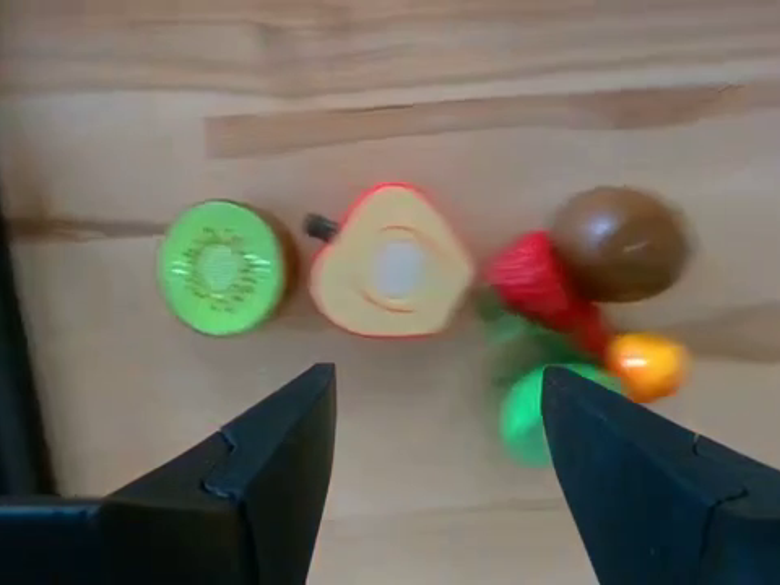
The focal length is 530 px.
Measuring horizontal pixel position from the image's left edge, is the red-rimmed cream slice @ 392,270 nearer to that edge than the green kiwi slice @ 221,251? Format: JSON
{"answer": "no"}
If this photo is mirrored horizontally, which side of the green kiwi slice @ 221,251 will the red-rimmed cream slice @ 392,270 be on, left or right? Format: JSON
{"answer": "left"}
